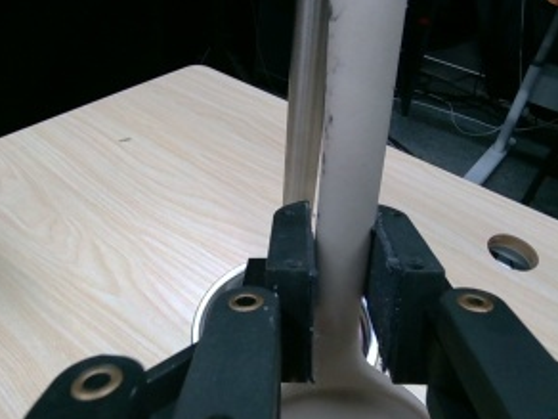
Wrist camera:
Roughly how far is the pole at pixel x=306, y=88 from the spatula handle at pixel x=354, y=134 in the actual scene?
I get 12.2 centimeters.
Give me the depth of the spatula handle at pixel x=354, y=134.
Roughly 8.2 centimeters.
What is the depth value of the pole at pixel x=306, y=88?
Depth: 19.7 centimeters.
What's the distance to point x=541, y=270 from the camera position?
The camera is 38.8 centimeters from point x=541, y=270.
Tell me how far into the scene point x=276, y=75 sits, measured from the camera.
The depth is 178.1 centimeters.
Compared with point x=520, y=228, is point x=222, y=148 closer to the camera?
Nope.
